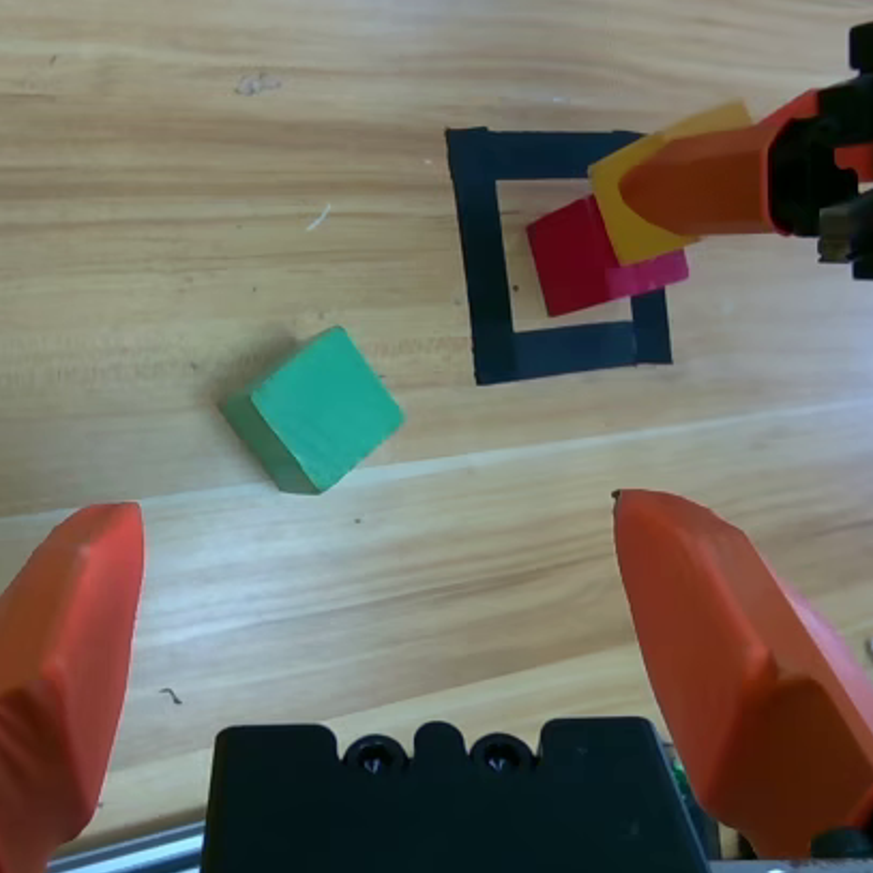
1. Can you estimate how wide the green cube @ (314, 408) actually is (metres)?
0.052 m
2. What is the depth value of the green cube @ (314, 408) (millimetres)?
273 mm
